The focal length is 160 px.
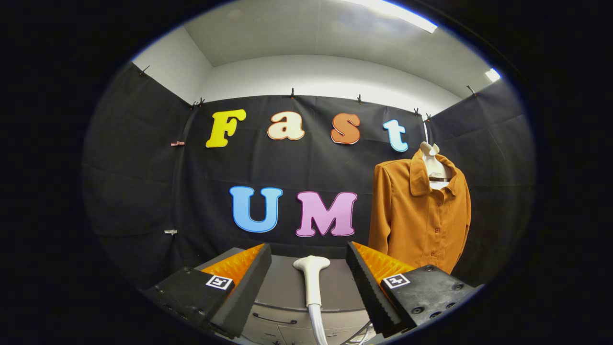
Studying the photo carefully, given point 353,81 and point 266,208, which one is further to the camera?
point 353,81

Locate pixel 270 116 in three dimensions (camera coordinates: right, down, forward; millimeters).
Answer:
(-256, -469, 937)

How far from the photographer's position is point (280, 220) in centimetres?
88.5

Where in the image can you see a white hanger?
(432, 165)

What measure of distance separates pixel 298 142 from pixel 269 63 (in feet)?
3.21

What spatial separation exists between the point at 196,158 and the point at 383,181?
1107mm

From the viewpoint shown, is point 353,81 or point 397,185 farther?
point 353,81

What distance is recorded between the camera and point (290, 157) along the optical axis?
0.92 meters

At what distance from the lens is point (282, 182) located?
90.8 cm

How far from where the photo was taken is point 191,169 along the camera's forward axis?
2.835 ft

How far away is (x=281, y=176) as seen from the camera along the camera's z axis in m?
0.91

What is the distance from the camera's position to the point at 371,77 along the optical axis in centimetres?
107.0

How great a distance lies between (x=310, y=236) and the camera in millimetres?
882

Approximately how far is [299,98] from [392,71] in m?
1.15

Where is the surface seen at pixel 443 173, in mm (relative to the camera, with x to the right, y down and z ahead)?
(462, -21, 397)

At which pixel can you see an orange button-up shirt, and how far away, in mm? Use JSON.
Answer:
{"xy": [421, 215], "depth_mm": 364}

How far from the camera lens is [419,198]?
1.234ft

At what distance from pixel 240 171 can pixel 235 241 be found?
0.51m
